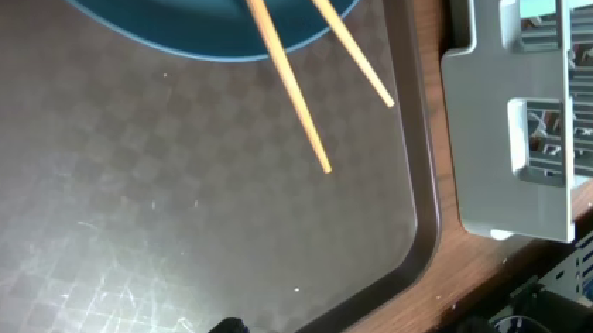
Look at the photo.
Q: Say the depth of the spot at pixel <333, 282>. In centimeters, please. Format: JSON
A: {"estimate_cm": 33.2}
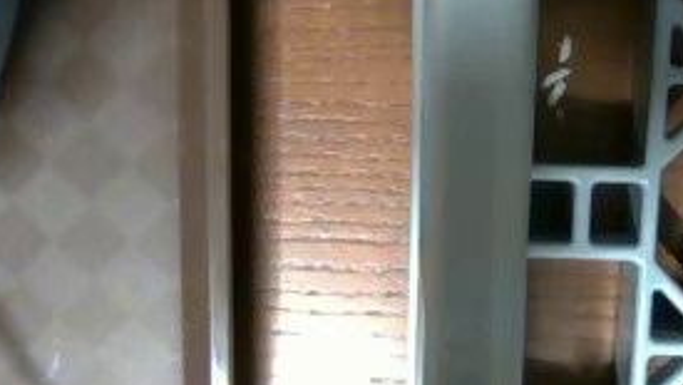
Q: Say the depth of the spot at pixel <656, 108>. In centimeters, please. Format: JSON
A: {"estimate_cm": 15.1}
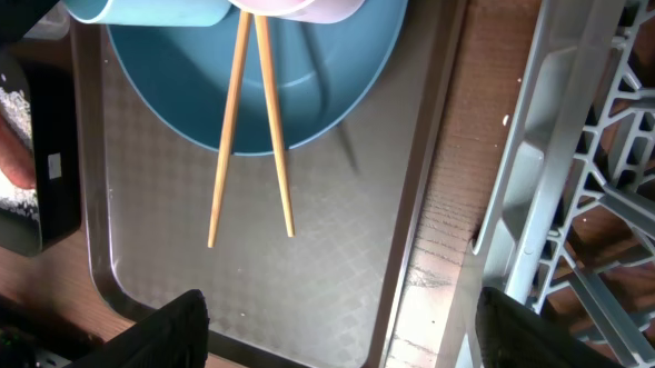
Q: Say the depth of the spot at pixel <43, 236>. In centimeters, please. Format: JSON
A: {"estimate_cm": 33.5}
